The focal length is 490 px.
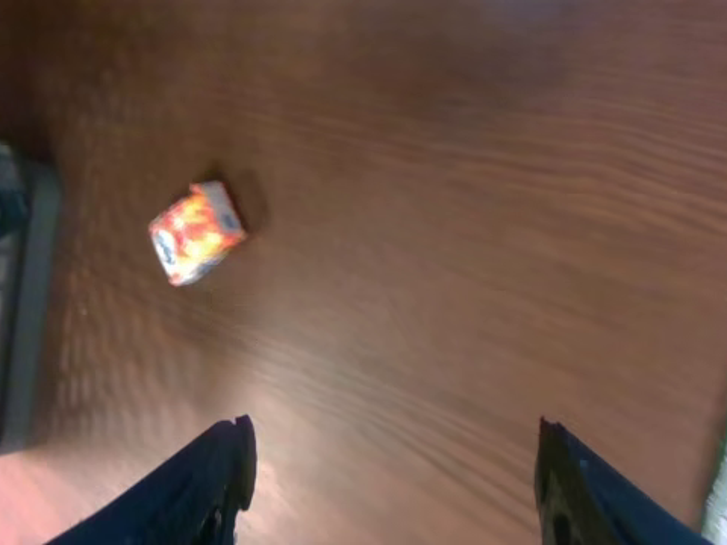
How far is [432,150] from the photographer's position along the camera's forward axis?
0.947ft

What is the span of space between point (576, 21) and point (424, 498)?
0.273 metres

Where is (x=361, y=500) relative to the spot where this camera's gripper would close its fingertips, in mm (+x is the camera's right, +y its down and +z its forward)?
(-5, 108, 212)

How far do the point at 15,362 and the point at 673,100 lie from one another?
23.88 inches

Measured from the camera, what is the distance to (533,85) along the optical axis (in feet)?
0.843

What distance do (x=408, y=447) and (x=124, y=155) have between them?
1.214 ft

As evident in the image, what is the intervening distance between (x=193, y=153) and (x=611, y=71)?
314 millimetres

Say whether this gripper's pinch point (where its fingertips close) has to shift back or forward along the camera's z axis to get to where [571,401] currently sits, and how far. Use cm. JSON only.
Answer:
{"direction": "forward", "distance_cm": 14.6}

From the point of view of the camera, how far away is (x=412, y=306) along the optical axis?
292 millimetres

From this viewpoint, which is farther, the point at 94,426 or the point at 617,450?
the point at 94,426

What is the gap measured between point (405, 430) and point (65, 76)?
1.697 ft

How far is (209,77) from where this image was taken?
15.82 inches

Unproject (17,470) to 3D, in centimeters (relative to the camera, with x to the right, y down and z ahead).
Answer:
(-38.4, 22.0, 55.7)

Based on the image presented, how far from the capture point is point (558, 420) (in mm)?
244

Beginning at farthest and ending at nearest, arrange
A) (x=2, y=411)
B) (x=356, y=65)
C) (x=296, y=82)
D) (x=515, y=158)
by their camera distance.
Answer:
(x=2, y=411) → (x=296, y=82) → (x=356, y=65) → (x=515, y=158)

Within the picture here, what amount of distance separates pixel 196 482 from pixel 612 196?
0.746 feet

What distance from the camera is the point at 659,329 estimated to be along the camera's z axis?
0.724ft

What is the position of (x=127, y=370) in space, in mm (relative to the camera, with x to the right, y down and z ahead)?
(-212, 88, 449)

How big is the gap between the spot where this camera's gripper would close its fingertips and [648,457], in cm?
18.7

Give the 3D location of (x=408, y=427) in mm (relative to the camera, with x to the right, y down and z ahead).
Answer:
(27, 92, 291)

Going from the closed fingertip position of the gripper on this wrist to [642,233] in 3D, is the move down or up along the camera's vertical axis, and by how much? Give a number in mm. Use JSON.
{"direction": "up", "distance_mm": 53}

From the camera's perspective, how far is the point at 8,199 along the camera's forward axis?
246mm

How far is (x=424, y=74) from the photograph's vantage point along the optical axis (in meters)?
0.293

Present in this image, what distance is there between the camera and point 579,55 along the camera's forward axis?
24.5cm

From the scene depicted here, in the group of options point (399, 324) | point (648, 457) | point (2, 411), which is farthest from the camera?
point (2, 411)

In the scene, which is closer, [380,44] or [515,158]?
[515,158]

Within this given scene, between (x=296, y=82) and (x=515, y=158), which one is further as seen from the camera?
(x=296, y=82)
